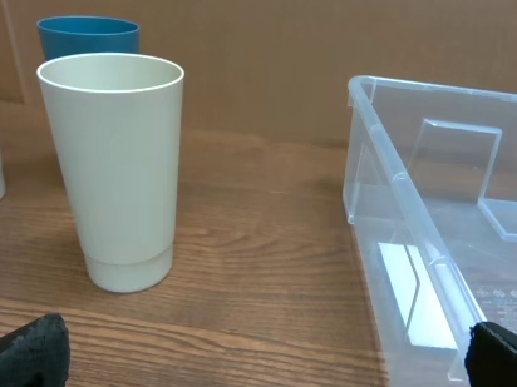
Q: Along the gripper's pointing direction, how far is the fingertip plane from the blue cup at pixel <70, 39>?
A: about 11.6 inches
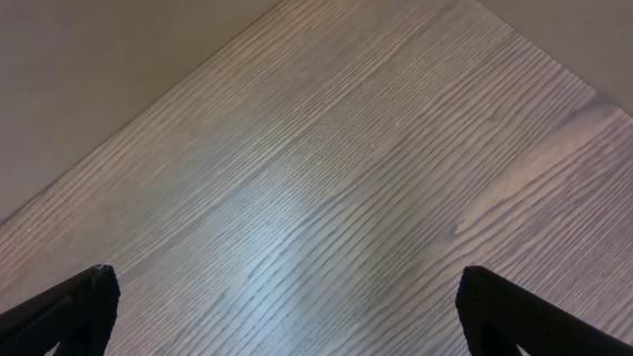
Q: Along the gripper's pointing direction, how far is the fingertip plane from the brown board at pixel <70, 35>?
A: about 10.8 inches
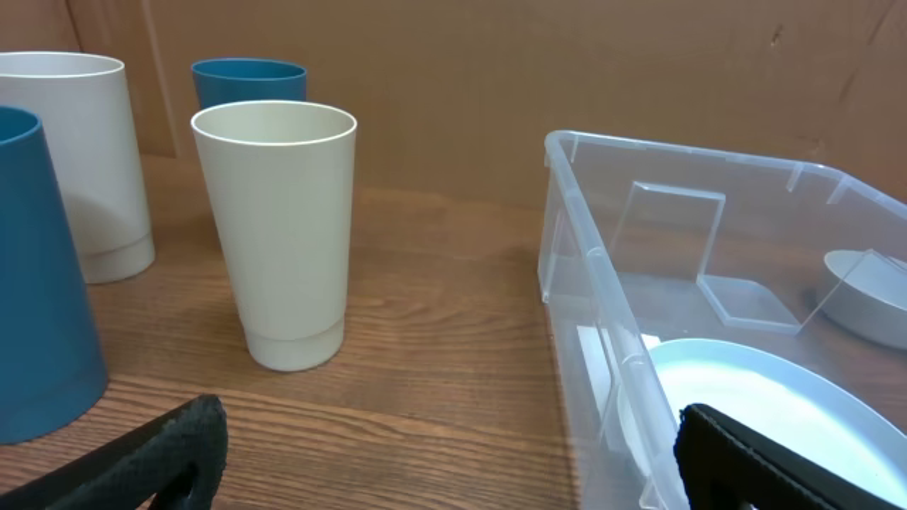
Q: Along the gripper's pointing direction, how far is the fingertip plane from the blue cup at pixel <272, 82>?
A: about 11.9 inches
